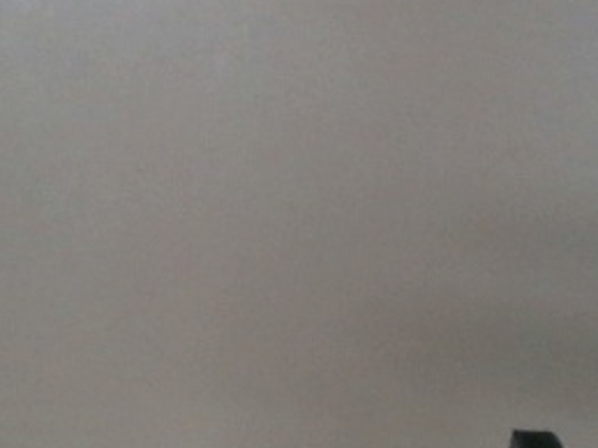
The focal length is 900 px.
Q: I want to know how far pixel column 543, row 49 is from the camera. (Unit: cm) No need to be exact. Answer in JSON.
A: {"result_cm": 63}
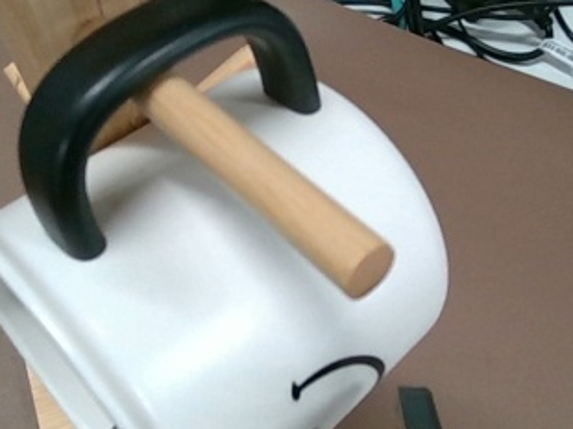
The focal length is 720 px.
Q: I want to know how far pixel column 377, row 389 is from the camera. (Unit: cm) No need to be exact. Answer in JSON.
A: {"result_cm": 43}
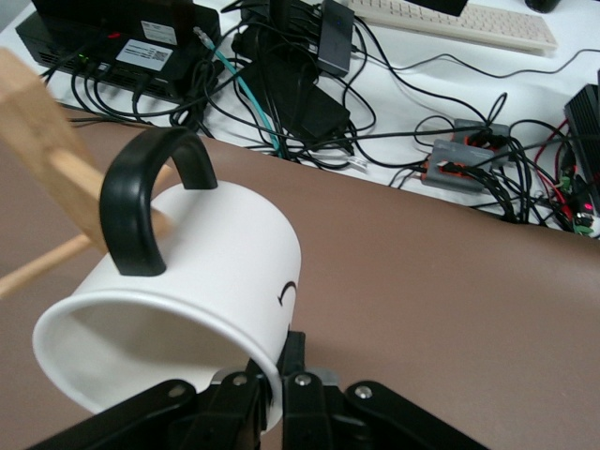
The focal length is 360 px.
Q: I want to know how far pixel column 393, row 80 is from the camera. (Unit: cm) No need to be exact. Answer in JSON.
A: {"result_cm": 67}
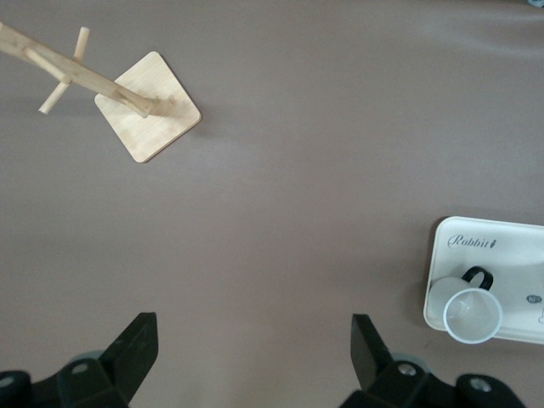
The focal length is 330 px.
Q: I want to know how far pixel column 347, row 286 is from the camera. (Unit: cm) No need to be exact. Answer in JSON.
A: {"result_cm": 65}
